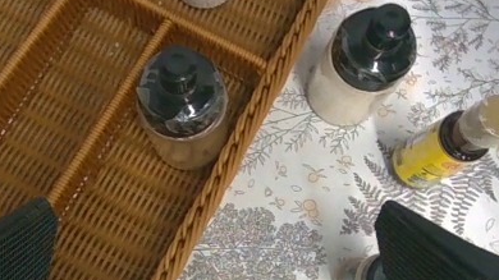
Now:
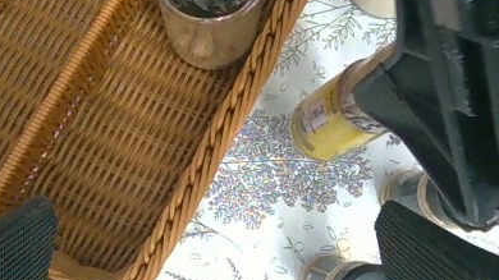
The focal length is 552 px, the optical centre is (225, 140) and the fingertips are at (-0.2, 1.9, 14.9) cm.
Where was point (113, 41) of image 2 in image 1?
[106, 145]
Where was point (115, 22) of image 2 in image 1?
[108, 132]
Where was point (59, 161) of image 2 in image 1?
[58, 248]
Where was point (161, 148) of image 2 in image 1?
[145, 237]
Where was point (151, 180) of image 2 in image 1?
[135, 265]
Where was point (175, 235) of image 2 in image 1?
out of view
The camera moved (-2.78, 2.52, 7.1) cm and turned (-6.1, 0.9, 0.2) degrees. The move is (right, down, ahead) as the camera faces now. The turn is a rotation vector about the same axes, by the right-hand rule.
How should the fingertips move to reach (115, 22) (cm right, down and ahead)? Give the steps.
Same point in image 1: (108, 132)
Lens distortion: small
Corrected for the turn = (108, 132) rotated by (6.1, -0.9, -0.2) degrees = (98, 73)
Parallax in y = 73 - 22 = 51 px
Pixels from centre = 73 - 140 = -67 px
Depth = (focal length · move down - pixels from centre · move ahead) / parallax = (552 · 2.52 - (-67) · 7.1) / 51 = (1391.04 - (-475.7)) / 51 = 1866.74 / 51 = 36.6 cm
Right of the camera = (x - centre x) · depth / focal length = (115 - 225) · 36.6 / 552 = -7.3 cm
Down from the camera = (y - centre y) · depth / focal length = (22 - 140) · 36.6 / 552 = -7.8 cm
From the fingertips = (right, down, depth) - fingertips = (-7.3, -7.8, 36.6) - (-0.2, 1.9, 14.9) = (-7.1, -9.7, 21.7) cm
Between the fingers? no
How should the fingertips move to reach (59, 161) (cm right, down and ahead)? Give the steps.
Same point in image 1: (58, 248)
Lens distortion: small
Corrected for the turn = (58, 248) rotated by (6.1, -0.9, -0.2) degrees = (51, 189)
Parallax in y = 189 - 161 = 28 px
Pixels from centre = 189 - 140 = 49 px
Depth = (focal length · move down - pixels from centre · move ahead) / parallax = (552 · 2.52 - 49 · 7.1) / 28 = (1391.04 - 347.9) / 28 = 1043.14 / 28 = 37.3 cm
Right of the camera = (x - centre x) · depth / focal length = (59 - 225) · 37.3 / 552 = -11.2 cm
Down from the camera = (y - centre y) · depth / focal length = (161 - 140) · 37.3 / 552 = 1.4 cm
From the fingertips = (right, down, depth) - fingertips = (-11.2, 1.4, 37.3) - (-0.2, 1.9, 14.9) = (-11.0, -0.5, 22.4) cm
Between the fingers? no
